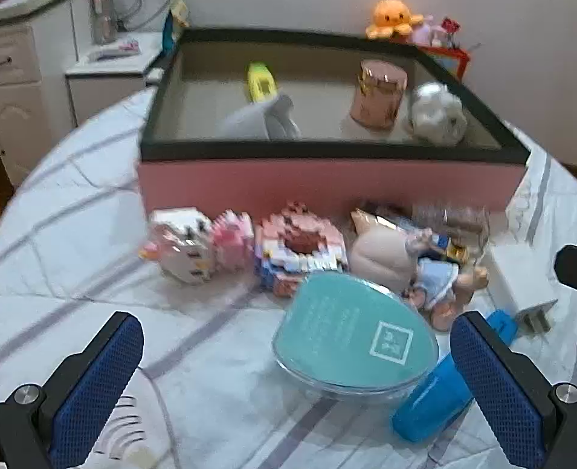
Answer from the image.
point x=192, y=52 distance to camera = 0.355 m
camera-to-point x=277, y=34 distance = 0.360 m
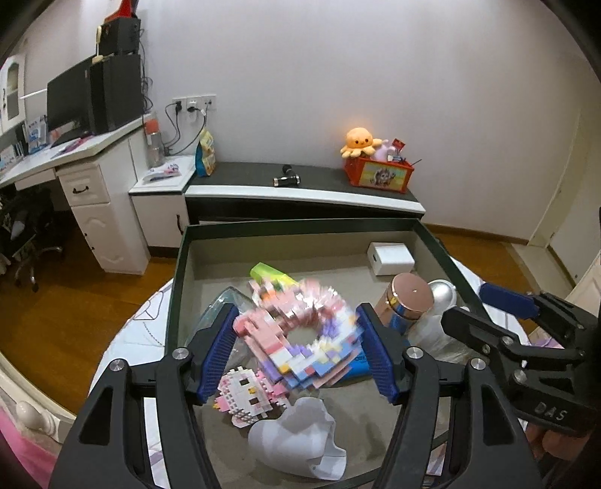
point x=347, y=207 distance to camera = 0.998 m
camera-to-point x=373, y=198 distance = 1.033 m
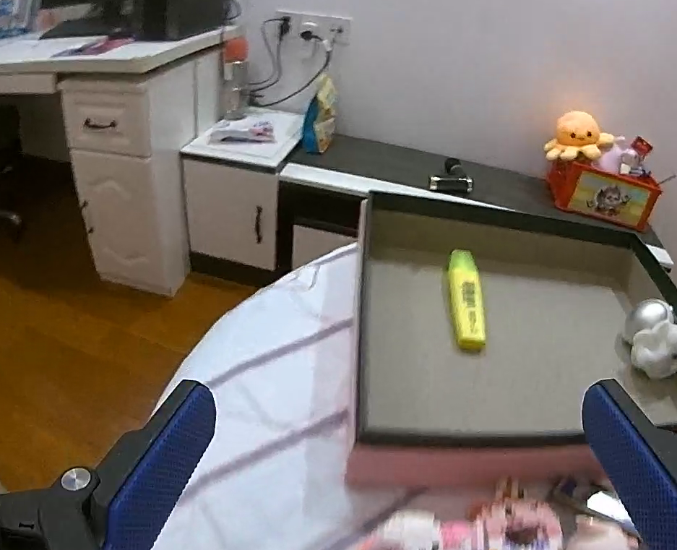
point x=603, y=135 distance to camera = 1.082 m
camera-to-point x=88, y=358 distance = 1.086 m
